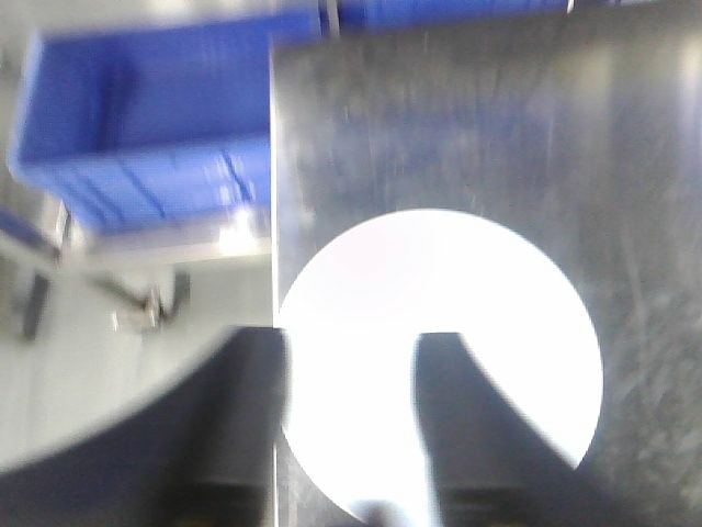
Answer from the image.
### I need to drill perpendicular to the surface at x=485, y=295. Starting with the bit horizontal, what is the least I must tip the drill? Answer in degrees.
Around 87 deg

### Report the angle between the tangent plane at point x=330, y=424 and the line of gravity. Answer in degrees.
Around 50 deg

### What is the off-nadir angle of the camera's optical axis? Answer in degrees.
Around 22 deg

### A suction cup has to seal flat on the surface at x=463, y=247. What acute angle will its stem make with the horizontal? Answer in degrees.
Around 56 deg

